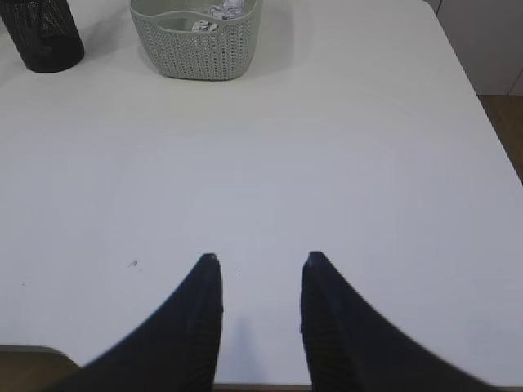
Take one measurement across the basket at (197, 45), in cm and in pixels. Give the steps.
Physical span ≈ 14.0 cm
Edge pixels: (140, 40), (257, 40)
Span in the image = 257 − 140 = 117 px
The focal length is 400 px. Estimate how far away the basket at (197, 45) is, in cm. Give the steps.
Distance = focal length × physical span ÷ span in the image = 400 × 14.0 ÷ 117 = 47.9 cm
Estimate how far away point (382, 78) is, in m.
0.532
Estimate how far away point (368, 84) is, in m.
0.525
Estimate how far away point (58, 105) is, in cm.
49.2
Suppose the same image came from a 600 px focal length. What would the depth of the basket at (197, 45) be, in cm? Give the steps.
Distance = focal length × physical span ÷ span in the image = 600 × 14.0 ÷ 117 = 71.8 cm
